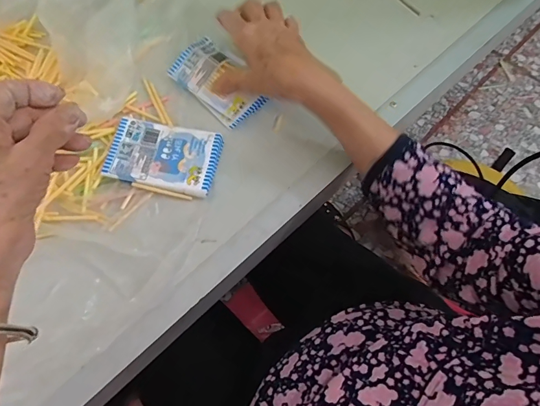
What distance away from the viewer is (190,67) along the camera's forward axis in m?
0.422

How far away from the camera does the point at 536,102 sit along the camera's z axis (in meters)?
0.992

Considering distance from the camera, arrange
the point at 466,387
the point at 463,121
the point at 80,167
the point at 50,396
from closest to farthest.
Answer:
the point at 466,387 → the point at 50,396 → the point at 80,167 → the point at 463,121

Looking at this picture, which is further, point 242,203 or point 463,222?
point 242,203

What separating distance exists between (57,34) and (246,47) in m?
0.208

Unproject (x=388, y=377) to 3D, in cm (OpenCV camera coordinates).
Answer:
(8.8, 13.0, 29.0)

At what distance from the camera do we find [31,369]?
0.316 metres

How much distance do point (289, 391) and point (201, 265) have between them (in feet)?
0.447

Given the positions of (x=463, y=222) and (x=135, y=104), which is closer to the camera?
(x=463, y=222)

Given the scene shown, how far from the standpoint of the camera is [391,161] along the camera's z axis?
337 mm

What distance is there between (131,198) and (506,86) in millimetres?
1031

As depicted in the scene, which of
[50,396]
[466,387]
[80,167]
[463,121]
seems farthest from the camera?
[463,121]

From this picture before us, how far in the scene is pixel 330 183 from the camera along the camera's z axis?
384 mm

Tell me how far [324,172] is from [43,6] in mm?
331

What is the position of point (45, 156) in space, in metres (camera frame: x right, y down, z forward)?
(-0.141, -0.029, 0.245)

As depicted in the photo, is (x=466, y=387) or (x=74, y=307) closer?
(x=466, y=387)

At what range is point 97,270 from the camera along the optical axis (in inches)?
14.29

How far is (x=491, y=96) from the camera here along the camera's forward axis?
1010 millimetres

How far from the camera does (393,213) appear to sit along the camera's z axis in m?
0.353

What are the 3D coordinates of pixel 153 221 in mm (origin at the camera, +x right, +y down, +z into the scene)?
(-112, 18, 377)

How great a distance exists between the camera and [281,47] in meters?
0.341

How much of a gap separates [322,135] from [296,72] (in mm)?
91

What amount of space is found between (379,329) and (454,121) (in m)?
0.795
